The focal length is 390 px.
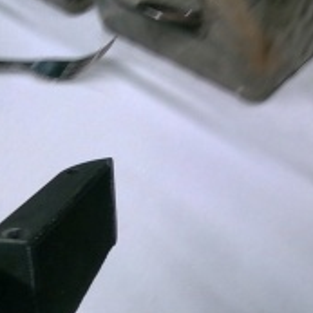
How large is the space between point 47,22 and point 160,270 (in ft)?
0.78

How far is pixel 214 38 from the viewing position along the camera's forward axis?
0.21 meters

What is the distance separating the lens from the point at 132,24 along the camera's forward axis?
0.869 ft

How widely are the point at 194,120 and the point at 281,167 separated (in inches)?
2.29

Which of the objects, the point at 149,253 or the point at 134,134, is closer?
the point at 149,253

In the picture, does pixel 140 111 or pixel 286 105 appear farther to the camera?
pixel 140 111

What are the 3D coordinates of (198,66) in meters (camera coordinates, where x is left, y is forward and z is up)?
(-0.026, 0.237, 0.055)

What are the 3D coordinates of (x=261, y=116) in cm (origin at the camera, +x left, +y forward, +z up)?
(-5.8, 21.2, 2.2)

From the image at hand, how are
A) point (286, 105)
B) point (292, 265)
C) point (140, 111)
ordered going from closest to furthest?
point (292, 265) < point (286, 105) < point (140, 111)

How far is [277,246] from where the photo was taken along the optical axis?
16.1 cm

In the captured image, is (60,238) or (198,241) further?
(198,241)

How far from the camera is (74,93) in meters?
0.26

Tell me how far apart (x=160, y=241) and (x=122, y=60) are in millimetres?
143

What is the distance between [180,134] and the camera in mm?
216

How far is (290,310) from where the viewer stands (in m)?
0.14

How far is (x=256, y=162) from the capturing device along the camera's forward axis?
193 millimetres

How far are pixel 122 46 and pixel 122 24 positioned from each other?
0.01 meters

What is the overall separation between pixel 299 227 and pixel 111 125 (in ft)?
0.39

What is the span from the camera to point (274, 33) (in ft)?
0.63

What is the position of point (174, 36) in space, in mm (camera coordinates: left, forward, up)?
(-11, 237, 72)

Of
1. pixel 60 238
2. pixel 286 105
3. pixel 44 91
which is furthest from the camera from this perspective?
pixel 44 91

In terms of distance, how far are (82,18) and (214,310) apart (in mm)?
250

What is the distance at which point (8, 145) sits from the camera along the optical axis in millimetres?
239
